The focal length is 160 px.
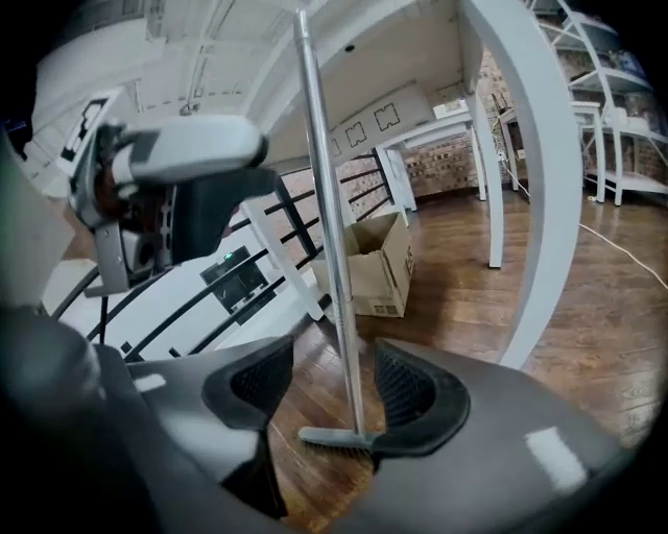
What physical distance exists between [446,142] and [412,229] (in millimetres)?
1113

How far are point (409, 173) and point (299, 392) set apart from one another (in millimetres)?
2149

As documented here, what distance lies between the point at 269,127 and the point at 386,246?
1.381ft

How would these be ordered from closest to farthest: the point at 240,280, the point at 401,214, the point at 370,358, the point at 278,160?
the point at 370,358
the point at 278,160
the point at 401,214
the point at 240,280

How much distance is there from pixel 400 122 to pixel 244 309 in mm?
943

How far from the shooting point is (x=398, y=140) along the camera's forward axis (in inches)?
35.11

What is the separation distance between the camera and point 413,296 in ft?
2.008

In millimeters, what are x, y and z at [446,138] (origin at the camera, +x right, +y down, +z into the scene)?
(810, -904, 808)

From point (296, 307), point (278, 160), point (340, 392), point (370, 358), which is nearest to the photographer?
point (340, 392)

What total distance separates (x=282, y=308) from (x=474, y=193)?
209.3 cm

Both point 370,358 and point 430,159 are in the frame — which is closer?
point 370,358

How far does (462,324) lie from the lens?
0.405m

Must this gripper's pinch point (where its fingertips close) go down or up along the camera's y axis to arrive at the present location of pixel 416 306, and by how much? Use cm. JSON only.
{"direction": "down", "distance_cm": 11.4}

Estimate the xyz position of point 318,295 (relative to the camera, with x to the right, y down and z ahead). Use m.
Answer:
(-0.085, 0.186, 0.897)

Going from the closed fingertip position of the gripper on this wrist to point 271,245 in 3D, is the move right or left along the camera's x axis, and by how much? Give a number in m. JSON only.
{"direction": "left", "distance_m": 0.228}

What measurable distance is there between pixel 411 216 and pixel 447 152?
2.712ft

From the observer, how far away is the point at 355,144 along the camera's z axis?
486 mm

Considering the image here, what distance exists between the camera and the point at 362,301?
590 mm

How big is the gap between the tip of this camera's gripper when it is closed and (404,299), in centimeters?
55.4

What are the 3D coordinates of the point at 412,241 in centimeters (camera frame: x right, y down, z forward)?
(55.0, -15.4, 102.2)

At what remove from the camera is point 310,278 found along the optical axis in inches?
37.25

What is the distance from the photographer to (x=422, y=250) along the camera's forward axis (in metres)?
0.872

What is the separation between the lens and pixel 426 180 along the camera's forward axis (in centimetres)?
153.7

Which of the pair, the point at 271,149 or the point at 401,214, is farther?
the point at 401,214

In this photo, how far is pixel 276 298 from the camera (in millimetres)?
897

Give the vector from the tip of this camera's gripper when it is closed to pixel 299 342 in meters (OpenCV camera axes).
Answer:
(-0.149, 0.304, 0.551)

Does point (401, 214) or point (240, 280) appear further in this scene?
point (240, 280)
